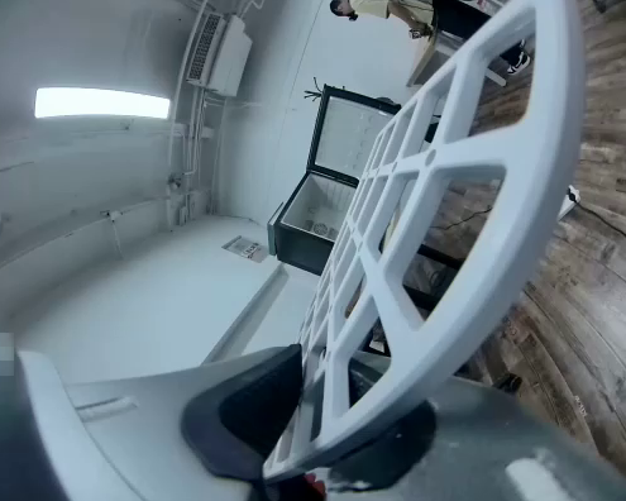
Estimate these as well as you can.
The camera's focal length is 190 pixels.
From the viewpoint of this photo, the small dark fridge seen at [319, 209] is four feet away.
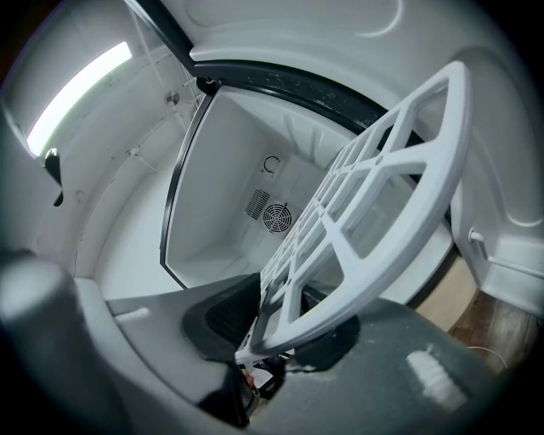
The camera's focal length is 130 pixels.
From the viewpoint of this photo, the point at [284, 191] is one foot away.
